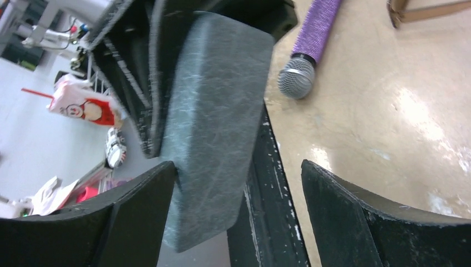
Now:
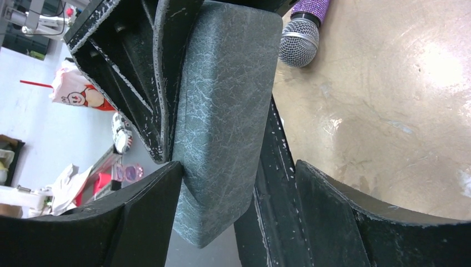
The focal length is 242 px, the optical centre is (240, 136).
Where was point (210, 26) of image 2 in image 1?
moved
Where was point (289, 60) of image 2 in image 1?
[287, 92]
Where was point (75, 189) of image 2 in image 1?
[57, 202]
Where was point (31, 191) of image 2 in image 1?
[9, 201]
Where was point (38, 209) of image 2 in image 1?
hidden
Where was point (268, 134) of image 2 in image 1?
[264, 155]
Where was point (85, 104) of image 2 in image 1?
[83, 117]
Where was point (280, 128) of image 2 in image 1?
[276, 151]
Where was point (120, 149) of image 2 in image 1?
[113, 164]
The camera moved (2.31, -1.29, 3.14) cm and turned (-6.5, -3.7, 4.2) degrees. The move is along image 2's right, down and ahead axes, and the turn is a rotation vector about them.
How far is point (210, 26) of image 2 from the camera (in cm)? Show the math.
Same point in image 1: it moved, so can't triangulate
Estimated depth ≈ 10.8 cm
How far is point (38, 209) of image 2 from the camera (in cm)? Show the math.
Same point in image 1: hidden, so can't triangulate
Estimated depth ≈ 77.4 cm
